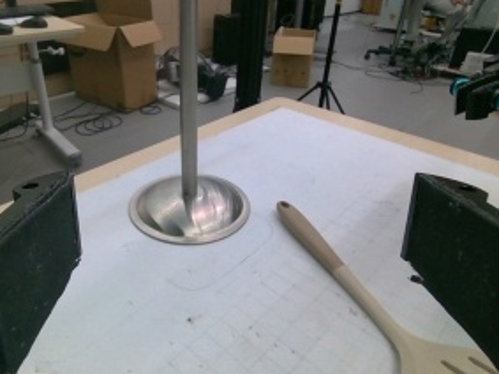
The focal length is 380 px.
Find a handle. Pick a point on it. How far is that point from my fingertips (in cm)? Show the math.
Where the fingertips would meet: pixel (235, 196), depth ≈ 11.4 cm
Handle: pixel (307, 237), depth ≈ 41.3 cm
Ahead = object depth − fingertip depth = 41.3 − 11.4 = 29.9 cm
Right of the fingertips ≈ 10.3 cm
Down from the fingertips ≈ 6.4 cm
Straight-line distance = √(ahead² + right² + down²) = √(29.9² + 10.3² + 6.4²) = 32.3 cm
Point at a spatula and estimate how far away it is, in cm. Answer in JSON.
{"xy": [434, 362], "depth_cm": 30.2}
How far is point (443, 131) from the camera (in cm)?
220.0
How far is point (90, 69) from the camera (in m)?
2.399
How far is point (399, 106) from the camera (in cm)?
254.5
